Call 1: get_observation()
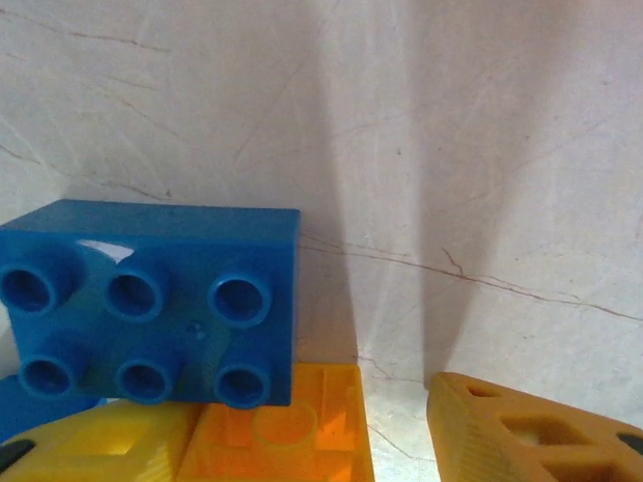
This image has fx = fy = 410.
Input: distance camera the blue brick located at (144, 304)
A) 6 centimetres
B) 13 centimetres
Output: A)
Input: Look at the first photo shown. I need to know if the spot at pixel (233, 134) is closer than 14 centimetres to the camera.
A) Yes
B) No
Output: A)
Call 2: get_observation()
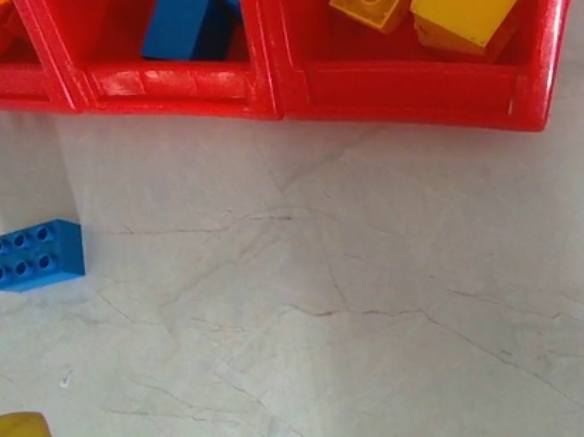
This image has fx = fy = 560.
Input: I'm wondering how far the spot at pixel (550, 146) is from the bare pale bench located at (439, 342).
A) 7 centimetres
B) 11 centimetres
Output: B)
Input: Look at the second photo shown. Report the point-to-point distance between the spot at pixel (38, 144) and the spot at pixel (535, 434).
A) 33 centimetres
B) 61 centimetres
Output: A)
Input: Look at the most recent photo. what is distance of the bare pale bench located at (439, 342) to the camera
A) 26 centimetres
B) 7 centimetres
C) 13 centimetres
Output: A)
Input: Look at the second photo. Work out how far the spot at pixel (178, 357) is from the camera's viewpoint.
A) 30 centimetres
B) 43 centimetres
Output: A)
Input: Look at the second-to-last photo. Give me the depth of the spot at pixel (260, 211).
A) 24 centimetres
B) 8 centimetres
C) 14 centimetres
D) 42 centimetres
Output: B)
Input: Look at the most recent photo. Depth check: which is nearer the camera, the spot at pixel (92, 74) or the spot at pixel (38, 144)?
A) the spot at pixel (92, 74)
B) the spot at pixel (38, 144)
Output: A)
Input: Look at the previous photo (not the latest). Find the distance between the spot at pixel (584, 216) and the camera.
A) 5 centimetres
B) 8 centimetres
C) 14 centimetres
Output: B)
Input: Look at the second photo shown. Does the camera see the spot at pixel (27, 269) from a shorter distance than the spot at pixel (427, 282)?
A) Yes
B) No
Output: B)
